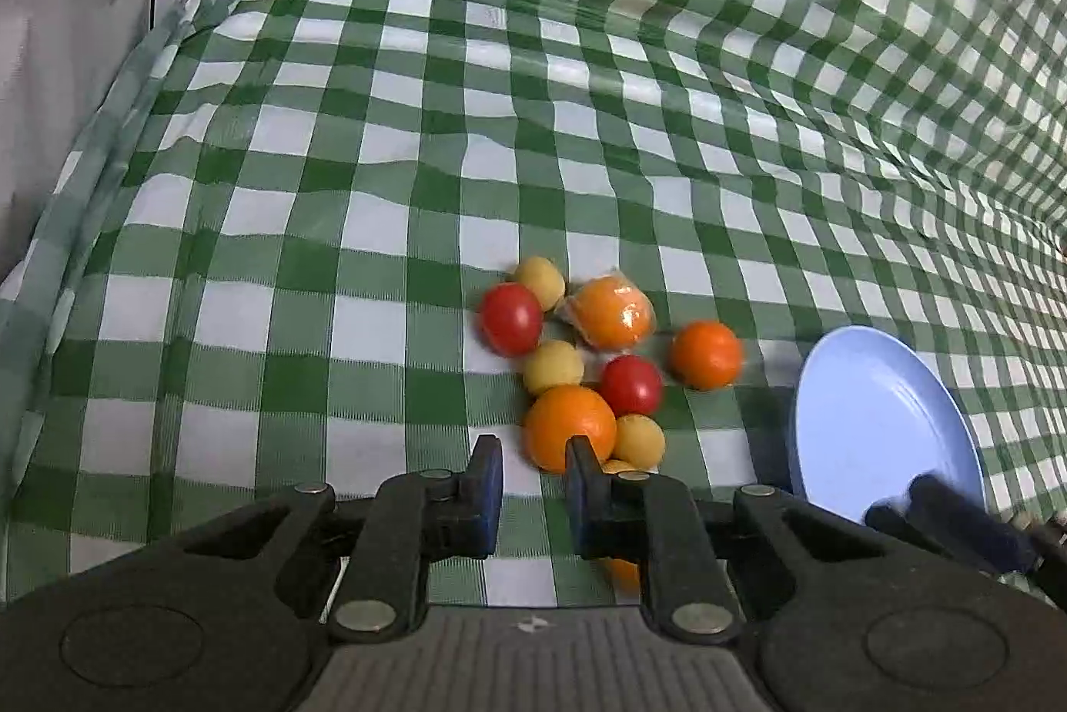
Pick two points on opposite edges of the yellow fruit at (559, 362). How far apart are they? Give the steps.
Physical size ≈ 2.8 cm
Opposite edges: (523, 374), (581, 356)
Size in pixels = √((581 - 523)² + (374 - 356)²) = 61 px
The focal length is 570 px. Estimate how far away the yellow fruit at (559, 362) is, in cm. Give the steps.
Depth = focal length · physical size / size in pixels = 570 · 2.8 / 61 = 26.2 cm
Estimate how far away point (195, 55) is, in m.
0.297
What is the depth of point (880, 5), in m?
0.450
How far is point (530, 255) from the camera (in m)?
0.306
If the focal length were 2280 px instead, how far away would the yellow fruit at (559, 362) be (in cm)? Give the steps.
Depth = focal length · physical size / size in pixels = 2280 · 2.8 / 61 = 104.7 cm
